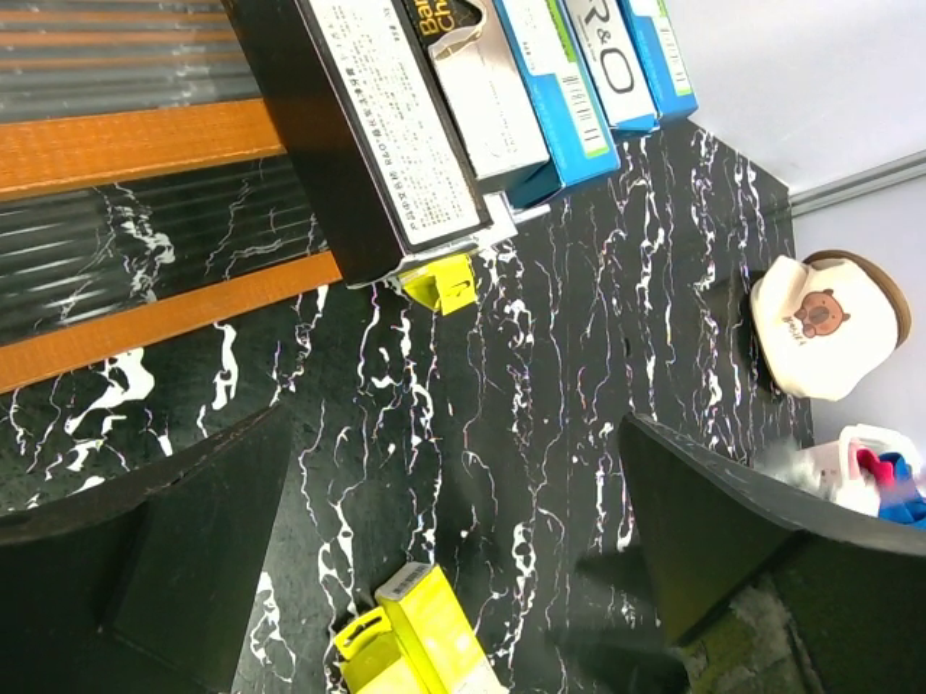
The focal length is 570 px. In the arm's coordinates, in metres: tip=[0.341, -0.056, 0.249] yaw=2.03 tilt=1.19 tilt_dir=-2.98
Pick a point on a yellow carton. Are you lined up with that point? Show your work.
Yellow carton: at (431, 629)
Where the gripper would land if it went straight down: (225, 454)
Offset right in the image ≈ 0.131 m
Offset up in the image ≈ -0.108 m
Image right, in the arm's axes = (cos(yaw), sin(yaw)) = (cos(2.03), sin(2.03)) = (-0.443, 0.896)
Image up, in the arm's axes = (-sin(yaw), cos(yaw)) = (-0.896, -0.443)
Move = offset right · image right + offset up · image up = 0.131 · (-0.443, 0.896) + (-0.108) · (-0.896, -0.443) = (0.039, 0.165) m
Goal = tip + move = (0.341, -0.056) + (0.039, 0.165) = (0.380, 0.109) m
Length of the move = √(0.039² + 0.165²) = 0.170 m
Lined up (within 0.02 m)? 0.170 ≥ 0.02, so no
